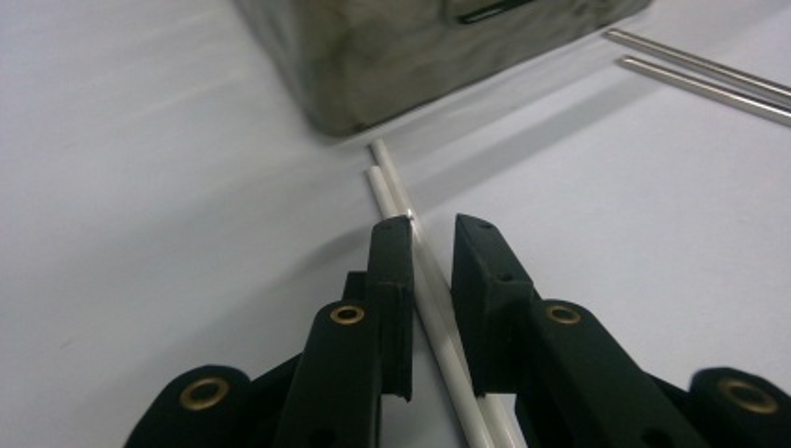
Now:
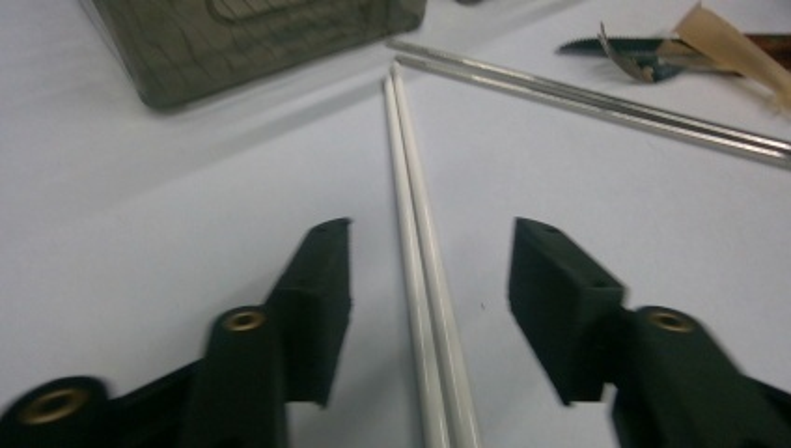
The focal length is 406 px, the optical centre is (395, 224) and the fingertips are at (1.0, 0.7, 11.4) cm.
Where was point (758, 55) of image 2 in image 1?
out of view
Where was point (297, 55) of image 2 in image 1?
[509, 56]
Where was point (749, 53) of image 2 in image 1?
out of view
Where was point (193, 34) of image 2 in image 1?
[408, 44]
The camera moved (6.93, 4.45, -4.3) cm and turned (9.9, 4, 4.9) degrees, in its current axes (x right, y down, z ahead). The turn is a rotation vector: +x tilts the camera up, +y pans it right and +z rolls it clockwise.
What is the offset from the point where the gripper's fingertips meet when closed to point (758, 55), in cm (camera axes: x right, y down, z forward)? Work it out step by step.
In image 1: out of view, so can't triangulate
Depth ≈ 22.3 cm
Right of the camera ≈ 20.1 cm
Down from the camera ≈ -9.4 cm
Offset = (right, down, depth) - fingertips = (20.1, -9.4, 22.3) - (1.0, 0.7, 11.4) = (19.1, -10.1, 10.9) cm
Would closing now pinch that exact spot? no
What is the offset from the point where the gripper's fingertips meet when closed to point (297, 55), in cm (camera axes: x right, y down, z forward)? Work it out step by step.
In image 1: (509, 56)
Lens distortion: small
Without the rotation = (509, 56) rotated by (-9.9, -4, -4.9) degrees = (463, 128)
Parallax in x = 463 - 297 = 166 px
Pixels from centre = 463 - 395 = 68 px
Depth = (focal length × move right - pixels from centre × move ahead) / parallax = (406 × 6.93 - 68 × (-4.3)) / 166 = (2813.58 - (-292.4)) / 166 = 3105.98 / 166 = 18.7 cm
Right of the camera = (x - centre x) × depth / focal length = (297 - 395) × 18.7 / 406 = -4.5 cm
Down from the camera = (y - centre y) × depth / focal length = (55 - 224) × 18.7 / 406 = -7.8 cm
Offset = (right, down, depth) - fingertips = (-4.5, -7.8, 18.7) - (1.0, 0.7, 11.4) = (-5.5, -8.5, 7.3) cm
Would closing now pinch that exact spot? no
